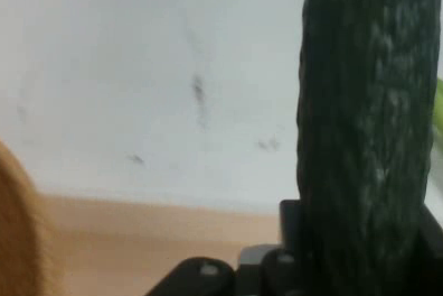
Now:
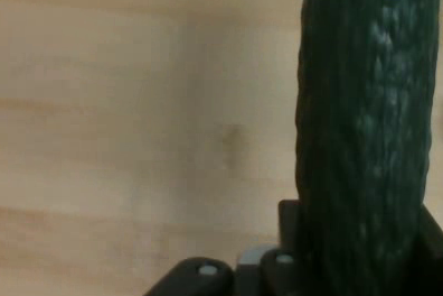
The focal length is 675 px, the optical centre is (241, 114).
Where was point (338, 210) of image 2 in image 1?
moved
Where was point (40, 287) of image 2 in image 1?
out of view
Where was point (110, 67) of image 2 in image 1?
out of view
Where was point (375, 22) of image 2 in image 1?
moved
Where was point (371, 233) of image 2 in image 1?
moved
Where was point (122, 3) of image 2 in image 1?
hidden
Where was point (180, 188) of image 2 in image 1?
out of view
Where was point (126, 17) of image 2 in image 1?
hidden
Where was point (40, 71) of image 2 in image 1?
out of view
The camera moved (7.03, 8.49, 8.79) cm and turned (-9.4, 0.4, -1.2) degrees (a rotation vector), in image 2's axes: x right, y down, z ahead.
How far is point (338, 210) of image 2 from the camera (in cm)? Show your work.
Match in image 1: it moved, so can't triangulate
Depth by eye ≈ 14.4 cm
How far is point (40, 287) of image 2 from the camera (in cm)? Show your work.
Match in image 1: out of view, so can't triangulate
Depth by eye ≈ 28.3 cm
